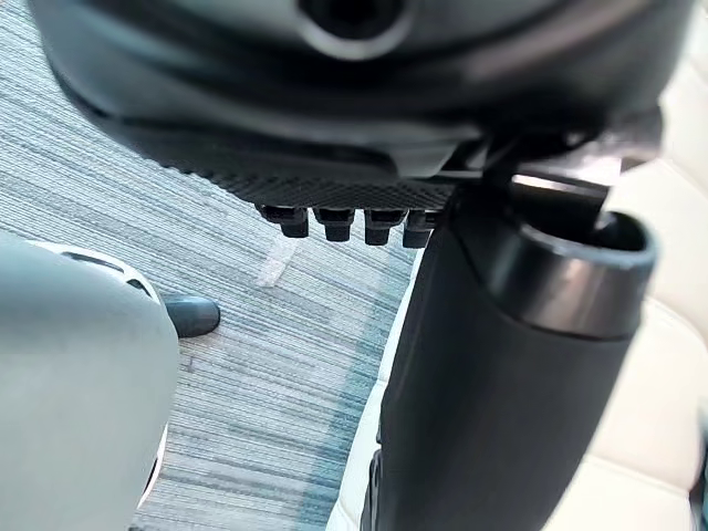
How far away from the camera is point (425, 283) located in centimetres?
6.5

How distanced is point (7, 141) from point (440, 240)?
74.0cm

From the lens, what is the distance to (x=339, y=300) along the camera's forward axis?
0.67 m

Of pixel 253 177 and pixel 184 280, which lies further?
pixel 184 280

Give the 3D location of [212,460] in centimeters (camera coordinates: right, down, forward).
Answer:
(-26.7, 30.6, 56.9)

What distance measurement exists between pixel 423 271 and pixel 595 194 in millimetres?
31

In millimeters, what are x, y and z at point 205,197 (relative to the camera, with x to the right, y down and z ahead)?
(-289, -152, 585)

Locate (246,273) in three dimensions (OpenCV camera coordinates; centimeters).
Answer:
(-22.3, -1.7, 60.4)

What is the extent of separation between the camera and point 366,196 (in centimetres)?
7.5

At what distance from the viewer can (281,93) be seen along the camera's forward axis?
44 millimetres

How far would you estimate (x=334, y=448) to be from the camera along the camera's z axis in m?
0.65

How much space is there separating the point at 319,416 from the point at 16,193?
1.997 feet

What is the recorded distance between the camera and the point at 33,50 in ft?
1.66

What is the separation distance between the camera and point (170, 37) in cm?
3.9

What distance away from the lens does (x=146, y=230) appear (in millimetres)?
550

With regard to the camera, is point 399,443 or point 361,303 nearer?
point 399,443

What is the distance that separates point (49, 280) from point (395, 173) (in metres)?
0.15

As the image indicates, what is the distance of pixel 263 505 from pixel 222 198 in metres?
0.56

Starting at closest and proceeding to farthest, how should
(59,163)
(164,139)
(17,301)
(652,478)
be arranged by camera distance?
(164,139)
(17,301)
(652,478)
(59,163)

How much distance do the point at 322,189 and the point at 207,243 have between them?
1.907 feet

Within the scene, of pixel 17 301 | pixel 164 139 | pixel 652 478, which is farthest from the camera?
pixel 652 478

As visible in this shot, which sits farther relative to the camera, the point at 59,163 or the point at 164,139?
the point at 59,163

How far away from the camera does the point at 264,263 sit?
617 mm
